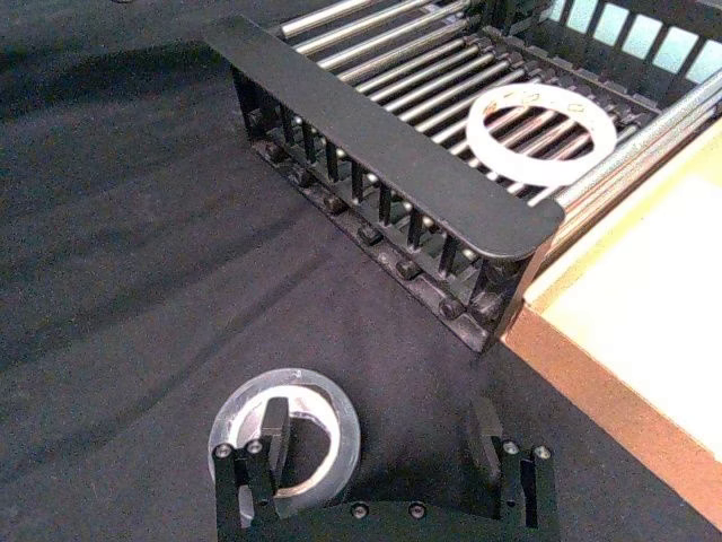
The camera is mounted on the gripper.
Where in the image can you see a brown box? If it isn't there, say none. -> [643, 306]
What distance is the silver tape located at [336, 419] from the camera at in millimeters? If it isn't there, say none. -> Roughly 180 millimeters
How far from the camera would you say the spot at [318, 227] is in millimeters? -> Roughly 271 millimeters
